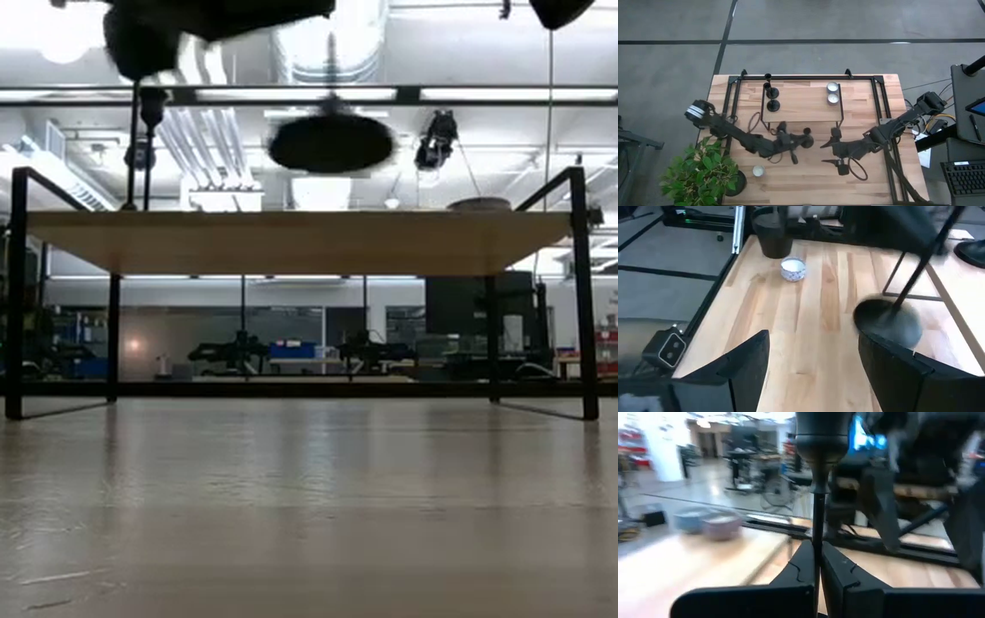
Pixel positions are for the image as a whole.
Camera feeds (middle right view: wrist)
required lateral move for the black plant pot at (774, 234): left
the black plant pot at (774, 234) camera range: 44.6 cm
